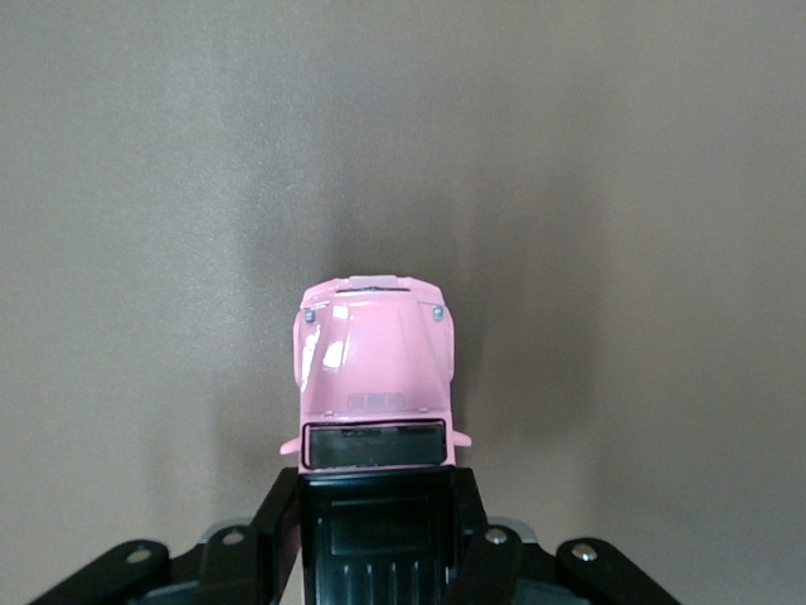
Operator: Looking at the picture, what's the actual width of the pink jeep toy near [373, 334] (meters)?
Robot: 0.046 m.
